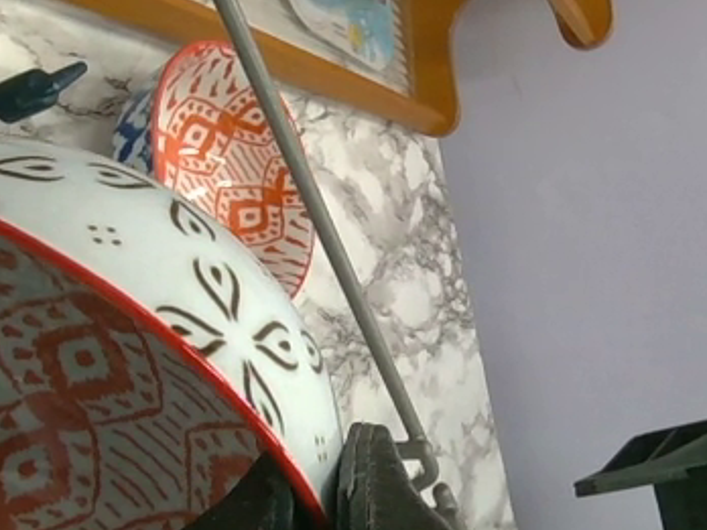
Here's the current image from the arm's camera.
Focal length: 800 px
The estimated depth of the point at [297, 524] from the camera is 107 mm.
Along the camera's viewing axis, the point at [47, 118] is 331 mm out.
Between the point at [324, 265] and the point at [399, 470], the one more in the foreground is the point at [399, 470].
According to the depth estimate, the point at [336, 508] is 113 mm from the camera.
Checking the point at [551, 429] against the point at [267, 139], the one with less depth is the point at [267, 139].
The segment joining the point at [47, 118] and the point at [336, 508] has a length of 267 mm.
